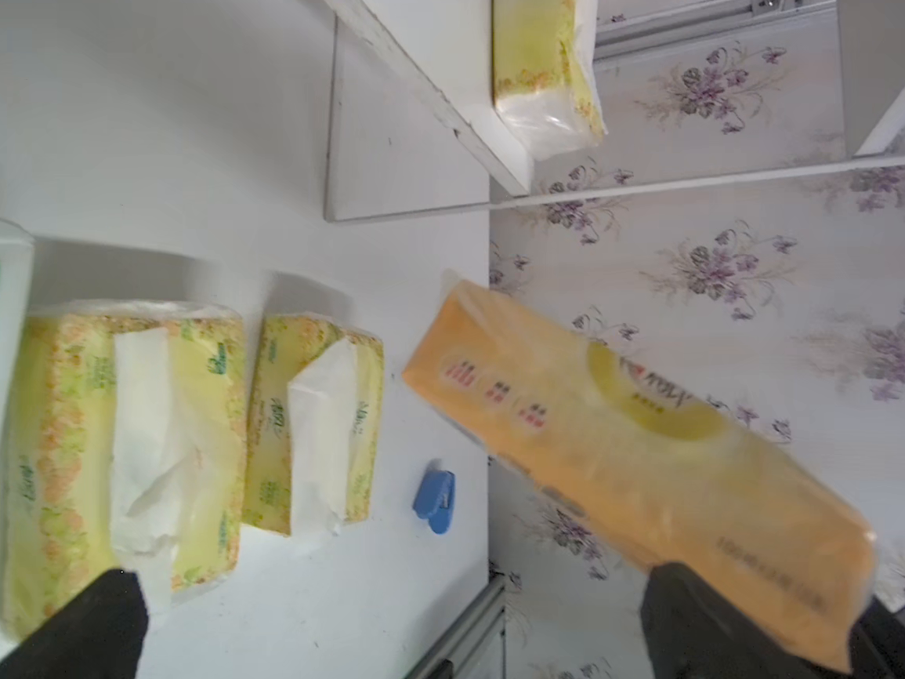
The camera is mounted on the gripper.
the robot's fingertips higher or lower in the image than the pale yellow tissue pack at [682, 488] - lower
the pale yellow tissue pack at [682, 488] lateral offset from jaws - right by 3 in
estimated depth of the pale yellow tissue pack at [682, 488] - 5 in
